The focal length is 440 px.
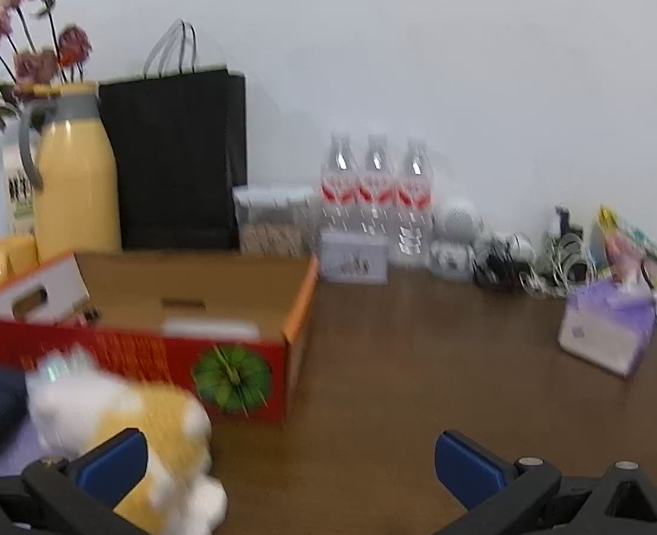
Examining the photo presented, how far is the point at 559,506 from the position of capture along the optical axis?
7.3cm

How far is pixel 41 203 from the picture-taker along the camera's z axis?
545 mm

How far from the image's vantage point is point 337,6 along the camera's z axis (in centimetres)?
68.1

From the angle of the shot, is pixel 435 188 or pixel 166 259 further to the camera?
pixel 435 188

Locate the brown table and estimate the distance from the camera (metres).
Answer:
(441,374), 0.399 metres

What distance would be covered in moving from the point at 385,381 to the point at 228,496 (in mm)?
189

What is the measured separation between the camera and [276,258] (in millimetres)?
505

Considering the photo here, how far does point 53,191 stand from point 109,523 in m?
0.620

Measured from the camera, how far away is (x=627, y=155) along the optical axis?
0.699 metres

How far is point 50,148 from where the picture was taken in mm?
531

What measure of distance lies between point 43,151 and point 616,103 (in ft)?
3.200

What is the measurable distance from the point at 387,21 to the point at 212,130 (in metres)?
0.357

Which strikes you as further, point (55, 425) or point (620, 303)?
point (620, 303)

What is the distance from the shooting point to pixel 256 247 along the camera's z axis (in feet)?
2.205

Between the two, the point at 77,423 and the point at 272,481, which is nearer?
the point at 77,423

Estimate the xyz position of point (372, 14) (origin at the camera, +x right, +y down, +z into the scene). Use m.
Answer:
(0.083, -0.443, 0.682)

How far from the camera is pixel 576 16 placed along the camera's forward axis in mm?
640

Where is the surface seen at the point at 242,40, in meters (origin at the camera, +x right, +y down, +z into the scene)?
(-0.144, -0.410, 0.709)
